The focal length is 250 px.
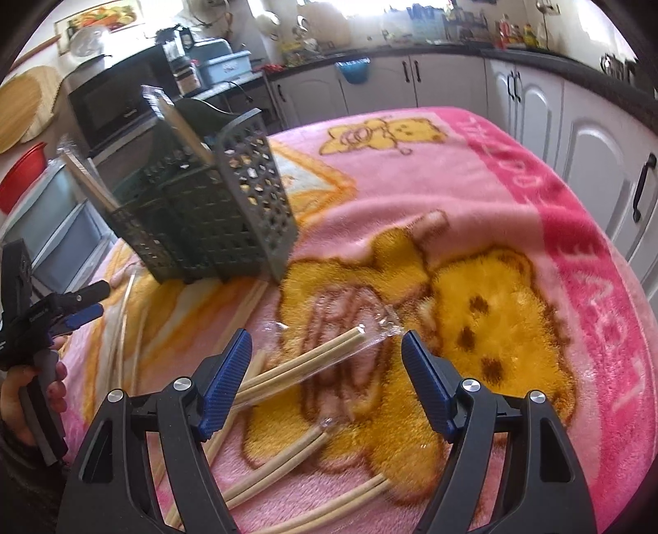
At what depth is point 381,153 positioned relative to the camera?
317 millimetres

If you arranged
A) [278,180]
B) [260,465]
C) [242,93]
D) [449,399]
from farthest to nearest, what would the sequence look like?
[242,93], [278,180], [260,465], [449,399]

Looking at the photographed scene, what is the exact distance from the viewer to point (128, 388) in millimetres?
161

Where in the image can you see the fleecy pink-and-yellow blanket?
(473, 197)

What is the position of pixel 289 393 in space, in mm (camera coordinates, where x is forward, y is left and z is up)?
(137, 22, -74)

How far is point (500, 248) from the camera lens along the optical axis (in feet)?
0.534

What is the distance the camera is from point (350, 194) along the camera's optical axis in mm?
259

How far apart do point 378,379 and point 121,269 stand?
415 millimetres

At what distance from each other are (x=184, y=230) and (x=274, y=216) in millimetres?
76

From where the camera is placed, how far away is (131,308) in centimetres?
23.8

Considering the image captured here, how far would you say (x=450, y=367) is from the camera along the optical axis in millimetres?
83

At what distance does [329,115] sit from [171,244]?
144.6 cm

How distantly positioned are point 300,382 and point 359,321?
54 millimetres

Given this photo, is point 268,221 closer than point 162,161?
Yes

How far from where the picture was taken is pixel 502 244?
0.163 m

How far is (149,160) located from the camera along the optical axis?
0.206m

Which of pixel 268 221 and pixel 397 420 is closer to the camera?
pixel 397 420

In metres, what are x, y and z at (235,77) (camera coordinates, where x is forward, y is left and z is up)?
(1.033, 0.505, 1.071)
